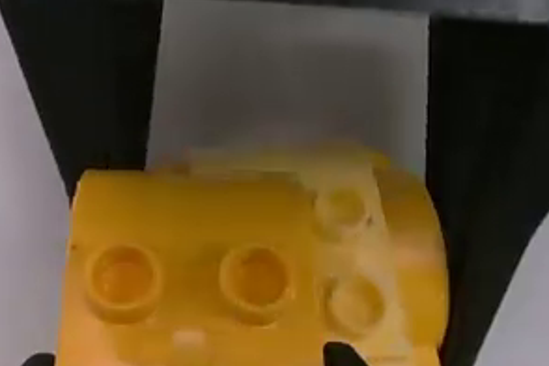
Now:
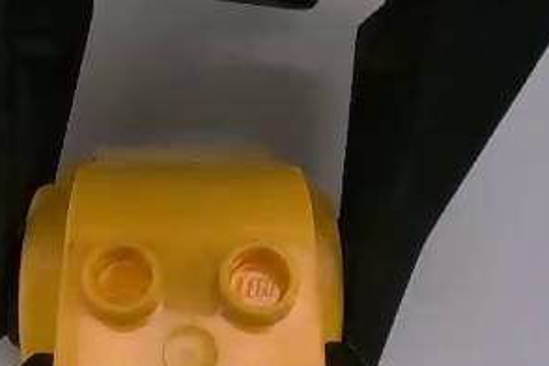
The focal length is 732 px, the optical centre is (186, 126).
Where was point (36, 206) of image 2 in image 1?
moved
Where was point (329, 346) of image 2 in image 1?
on the gripper
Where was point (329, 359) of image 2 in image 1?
on the gripper
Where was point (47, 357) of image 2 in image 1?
on the gripper
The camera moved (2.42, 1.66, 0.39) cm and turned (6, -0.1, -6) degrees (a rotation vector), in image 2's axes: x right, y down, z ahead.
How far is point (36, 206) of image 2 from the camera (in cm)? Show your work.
Match in image 1: it moved, so can't triangulate
Depth by eye ≈ 12.2 cm
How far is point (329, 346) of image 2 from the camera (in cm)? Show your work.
Match in image 1: it moves with the camera, so can't triangulate
Depth by eye ≈ 9.0 cm
